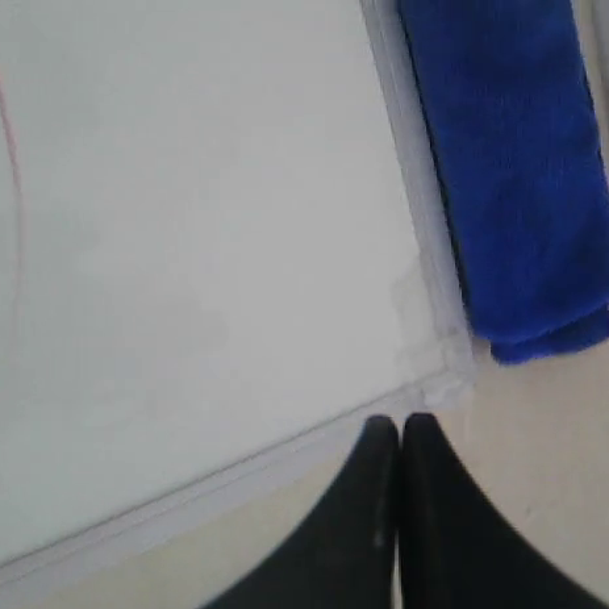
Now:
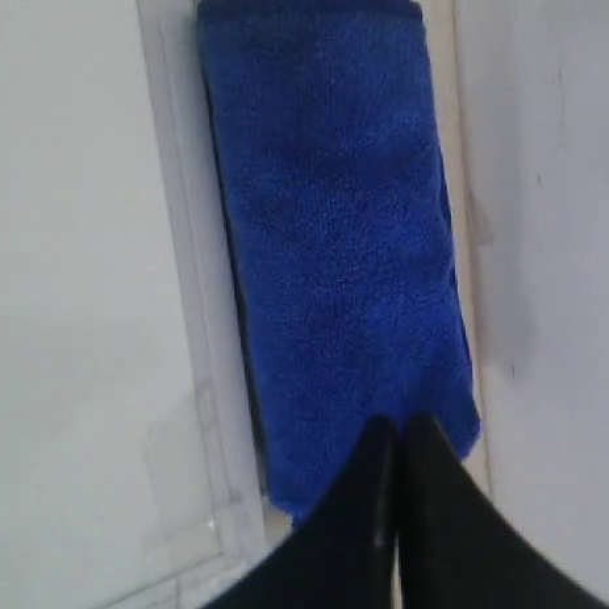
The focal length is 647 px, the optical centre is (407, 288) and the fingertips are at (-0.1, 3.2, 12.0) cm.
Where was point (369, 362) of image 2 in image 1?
[540, 223]
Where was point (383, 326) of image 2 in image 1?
[549, 194]
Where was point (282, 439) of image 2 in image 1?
[481, 287]
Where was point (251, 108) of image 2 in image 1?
[440, 38]
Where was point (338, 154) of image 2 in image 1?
[505, 64]
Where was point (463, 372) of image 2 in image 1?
out of view
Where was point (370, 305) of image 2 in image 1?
[538, 179]
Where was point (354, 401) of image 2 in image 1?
[531, 252]
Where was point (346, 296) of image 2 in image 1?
[520, 173]
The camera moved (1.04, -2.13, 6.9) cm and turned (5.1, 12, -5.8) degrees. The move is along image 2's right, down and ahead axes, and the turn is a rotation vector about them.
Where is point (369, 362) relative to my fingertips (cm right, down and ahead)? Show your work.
In image 1: (540, 223)
Lens distortion: small
Without the rotation = (540, 223) rotated by (-5.1, -12, 5.8) degrees = (405, 288)
Shift in y = 288 - 362 = -74 px
Pixels from centre = 288 - 288 = 0 px
Depth = (focal length · move down - pixels from centre · move ahead) / shift = (647 · (-2.13) - 0 · 6.9) / (-74) = (-1378.11 - 0) / (-74) = -1378.11 / (-74) = 18.6 cm
Right of the camera = (x - centre x) · depth / focal length = (369 - 407) · 18.6 / 647 = -1.1 cm
Down from the camera = (y - centre y) · depth / focal length = (362 - 288) · 18.6 / 647 = 2.1 cm
From the fingertips = (right, down, depth) - fingertips = (-1.1, 2.1, 18.6) - (-0.1, 3.2, 12.0) = (-1.0, -1.1, 6.6) cm
Would closing now pinch that exact spot? no
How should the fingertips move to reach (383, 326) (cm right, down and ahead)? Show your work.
In image 1: (549, 194)
Lens distortion: small
Without the rotation = (549, 194) rotated by (-5.1, -12, 5.8) degrees = (416, 261)
Shift in y = 261 - 326 = -65 px
Pixels from centre = 261 - 288 = -27 px
Depth = (focal length · move down - pixels from centre · move ahead) / shift = (647 · (-2.13) - (-27) · 6.9) / (-65) = (-1378.11 - (-186.3)) / (-65) = -1191.81 / (-65) = 18.3 cm
Right of the camera = (x - centre x) · depth / focal length = (383 - 407) · 18.3 / 647 = -0.7 cm
Down from the camera = (y - centre y) · depth / focal length = (326 - 288) · 18.3 / 647 = 1.1 cm
From the fingertips = (right, down, depth) - fingertips = (-0.7, 1.1, 18.3) - (-0.1, 3.2, 12.0) = (-0.6, -2.1, 6.3) cm
Would closing now pinch that exact spot? no
